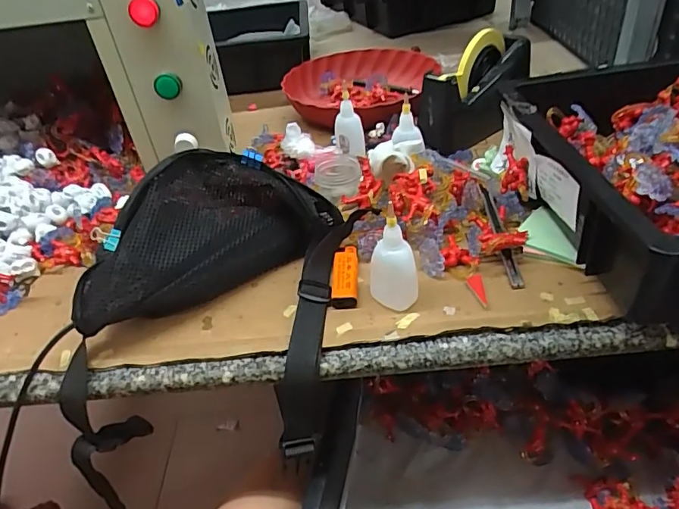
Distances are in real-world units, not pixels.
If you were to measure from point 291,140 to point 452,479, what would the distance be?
461 millimetres

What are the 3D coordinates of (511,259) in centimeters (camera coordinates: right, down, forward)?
(16.5, 0.5, 47.8)

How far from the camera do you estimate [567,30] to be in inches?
37.80

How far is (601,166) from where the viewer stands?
450 mm

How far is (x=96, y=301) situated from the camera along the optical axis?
1.411ft

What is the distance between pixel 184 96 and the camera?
60.9 centimetres

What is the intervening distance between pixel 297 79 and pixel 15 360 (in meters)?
0.62

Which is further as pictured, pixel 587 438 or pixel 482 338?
pixel 587 438

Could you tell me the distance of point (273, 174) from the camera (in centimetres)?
48.4

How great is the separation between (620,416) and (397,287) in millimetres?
332

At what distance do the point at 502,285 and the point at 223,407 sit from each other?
0.98m

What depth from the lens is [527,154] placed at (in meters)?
0.50

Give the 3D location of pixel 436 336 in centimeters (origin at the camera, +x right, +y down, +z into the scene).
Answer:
(8.2, 7.0, 42.6)

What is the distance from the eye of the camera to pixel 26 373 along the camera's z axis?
0.45m

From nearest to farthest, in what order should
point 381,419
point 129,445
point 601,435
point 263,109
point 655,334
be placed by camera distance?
point 655,334
point 601,435
point 381,419
point 263,109
point 129,445

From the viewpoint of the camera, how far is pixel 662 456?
55.8 cm

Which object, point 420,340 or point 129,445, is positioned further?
point 129,445

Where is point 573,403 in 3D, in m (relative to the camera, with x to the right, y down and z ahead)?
(0.272, 0.173, 0.580)

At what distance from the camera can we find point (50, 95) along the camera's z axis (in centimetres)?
82.4

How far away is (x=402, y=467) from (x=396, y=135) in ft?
1.31

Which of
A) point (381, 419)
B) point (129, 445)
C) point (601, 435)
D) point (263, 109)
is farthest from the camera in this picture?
point (129, 445)

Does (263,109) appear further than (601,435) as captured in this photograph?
Yes

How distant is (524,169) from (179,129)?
414 mm
